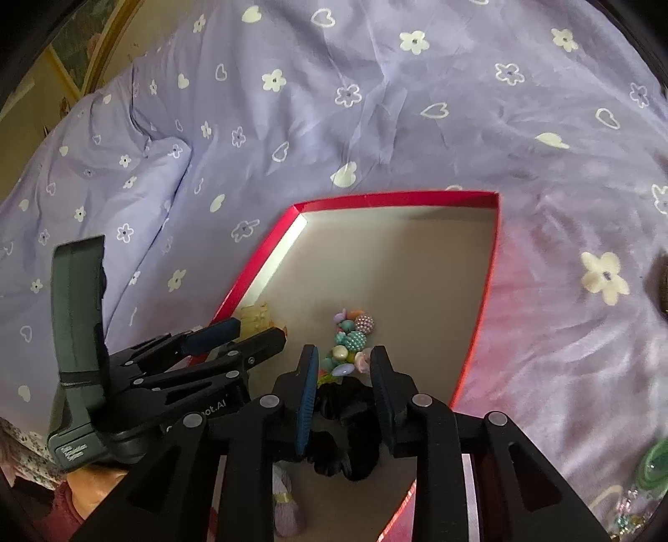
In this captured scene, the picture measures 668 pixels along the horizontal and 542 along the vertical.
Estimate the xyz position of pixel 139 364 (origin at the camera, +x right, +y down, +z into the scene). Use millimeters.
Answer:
(-138, 54, 131)

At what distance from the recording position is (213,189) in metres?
0.430

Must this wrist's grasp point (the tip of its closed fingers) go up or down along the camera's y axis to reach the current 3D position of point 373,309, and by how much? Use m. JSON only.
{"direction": "up", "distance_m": 0.021}

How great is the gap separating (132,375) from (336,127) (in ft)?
1.223

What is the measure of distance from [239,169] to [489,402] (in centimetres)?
48.4

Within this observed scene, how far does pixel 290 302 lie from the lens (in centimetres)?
22.0

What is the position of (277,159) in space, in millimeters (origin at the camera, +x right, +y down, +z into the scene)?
(-98, -201, 363)

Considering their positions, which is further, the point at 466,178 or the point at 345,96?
the point at 345,96

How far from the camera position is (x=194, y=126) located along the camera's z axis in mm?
460

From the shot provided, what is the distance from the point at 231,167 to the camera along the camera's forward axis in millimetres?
422

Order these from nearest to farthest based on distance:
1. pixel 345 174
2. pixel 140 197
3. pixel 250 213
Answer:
1. pixel 345 174
2. pixel 250 213
3. pixel 140 197

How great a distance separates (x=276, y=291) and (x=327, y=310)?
0.227 ft

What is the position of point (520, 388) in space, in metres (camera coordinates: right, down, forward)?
(0.095, 0.053, 0.102)

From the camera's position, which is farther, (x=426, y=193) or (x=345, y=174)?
(x=345, y=174)

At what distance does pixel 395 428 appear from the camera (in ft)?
0.238

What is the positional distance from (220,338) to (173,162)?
56.3 centimetres

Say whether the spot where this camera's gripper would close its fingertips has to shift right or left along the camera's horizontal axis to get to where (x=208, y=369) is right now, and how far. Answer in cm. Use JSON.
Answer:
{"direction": "left", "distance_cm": 7.1}

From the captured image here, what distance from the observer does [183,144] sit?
506mm

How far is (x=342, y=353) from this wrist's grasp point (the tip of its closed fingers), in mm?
24

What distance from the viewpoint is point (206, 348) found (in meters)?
0.183

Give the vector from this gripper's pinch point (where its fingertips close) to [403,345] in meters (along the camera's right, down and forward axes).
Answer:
(0.037, -0.001, 0.019)

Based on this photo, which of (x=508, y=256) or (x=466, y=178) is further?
(x=466, y=178)

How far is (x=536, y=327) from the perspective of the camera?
113 mm

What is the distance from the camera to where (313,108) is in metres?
0.331

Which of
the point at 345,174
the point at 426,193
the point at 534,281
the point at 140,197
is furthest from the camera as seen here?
the point at 140,197

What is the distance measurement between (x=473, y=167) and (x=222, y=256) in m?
0.301

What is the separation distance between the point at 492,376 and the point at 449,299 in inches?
2.15
